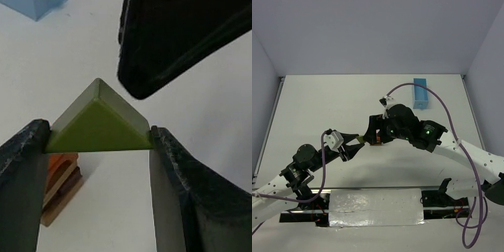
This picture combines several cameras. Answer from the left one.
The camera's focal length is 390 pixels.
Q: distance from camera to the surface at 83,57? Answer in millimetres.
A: It's 530 mm away.
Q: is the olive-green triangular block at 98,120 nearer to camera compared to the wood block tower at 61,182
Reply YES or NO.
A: YES
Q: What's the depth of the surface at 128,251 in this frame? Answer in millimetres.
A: Roughly 367 mm from the viewpoint.
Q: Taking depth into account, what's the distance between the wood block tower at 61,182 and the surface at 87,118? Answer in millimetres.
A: Just about 251 mm.
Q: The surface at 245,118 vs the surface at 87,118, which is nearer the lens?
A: The nearer one is the surface at 87,118.
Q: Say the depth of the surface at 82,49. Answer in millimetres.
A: About 541 mm from the camera.
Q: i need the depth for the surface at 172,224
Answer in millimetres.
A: 93 mm.
